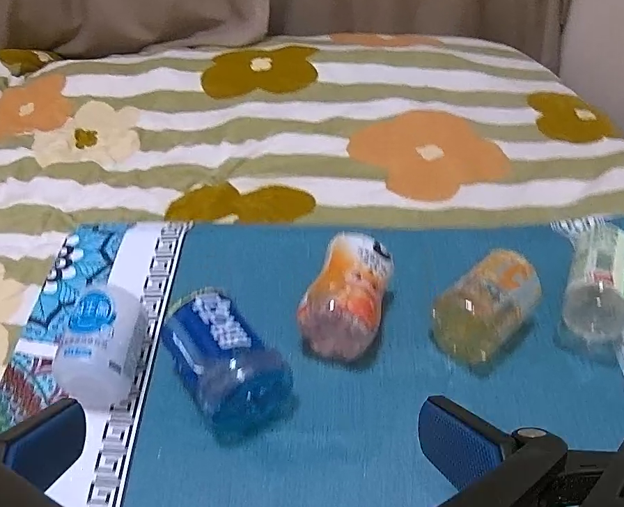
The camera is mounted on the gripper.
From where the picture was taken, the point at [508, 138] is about 0.94 metres away.
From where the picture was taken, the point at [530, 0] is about 1.18 metres away.
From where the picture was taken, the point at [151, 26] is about 1.30 metres away.
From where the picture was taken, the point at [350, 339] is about 0.38 metres away.
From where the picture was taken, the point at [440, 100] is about 1.03 metres away.
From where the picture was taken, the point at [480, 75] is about 1.11 metres away.
